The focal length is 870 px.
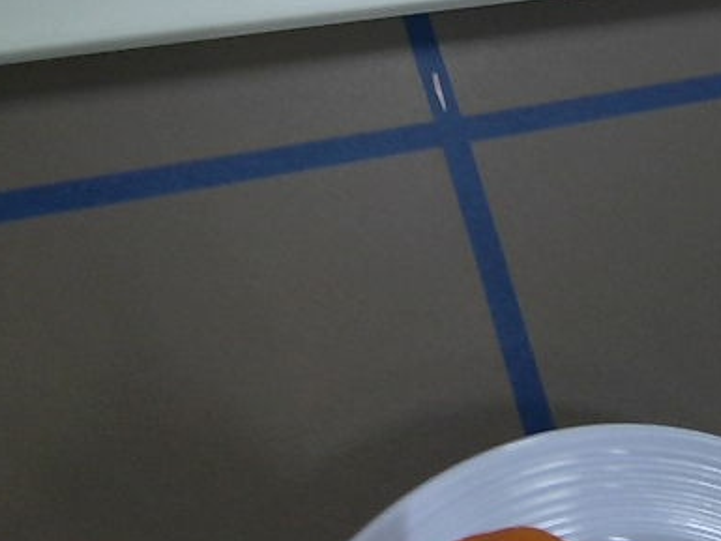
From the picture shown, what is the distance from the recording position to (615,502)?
229 millimetres

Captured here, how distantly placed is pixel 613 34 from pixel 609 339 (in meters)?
0.117

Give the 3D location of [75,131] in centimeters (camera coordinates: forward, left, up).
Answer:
(27.6, 8.8, 4.3)

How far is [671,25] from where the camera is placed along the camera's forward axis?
0.320m

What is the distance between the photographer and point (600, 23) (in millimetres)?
315

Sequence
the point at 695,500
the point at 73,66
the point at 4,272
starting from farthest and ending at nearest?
1. the point at 73,66
2. the point at 4,272
3. the point at 695,500

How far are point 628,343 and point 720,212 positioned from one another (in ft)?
0.205

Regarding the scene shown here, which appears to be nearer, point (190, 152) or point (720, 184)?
point (190, 152)

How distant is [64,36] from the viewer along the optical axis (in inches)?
11.06

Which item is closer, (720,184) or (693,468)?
(693,468)

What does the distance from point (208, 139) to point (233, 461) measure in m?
0.100

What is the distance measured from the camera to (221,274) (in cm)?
26.9

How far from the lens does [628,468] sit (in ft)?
0.755

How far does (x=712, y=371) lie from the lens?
0.920 ft

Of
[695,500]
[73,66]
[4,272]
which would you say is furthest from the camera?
[73,66]

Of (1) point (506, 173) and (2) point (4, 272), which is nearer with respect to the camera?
(2) point (4, 272)

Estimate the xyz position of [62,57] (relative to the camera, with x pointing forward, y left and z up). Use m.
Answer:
(0.276, 0.093, 0.067)

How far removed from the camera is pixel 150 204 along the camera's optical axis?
10.74 inches

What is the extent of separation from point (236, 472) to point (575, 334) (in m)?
0.112

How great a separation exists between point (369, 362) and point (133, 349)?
0.225ft

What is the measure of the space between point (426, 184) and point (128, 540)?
0.137 meters

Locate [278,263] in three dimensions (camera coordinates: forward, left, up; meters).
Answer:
(0.273, 0.025, 0.002)

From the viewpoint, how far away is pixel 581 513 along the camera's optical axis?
0.747 ft
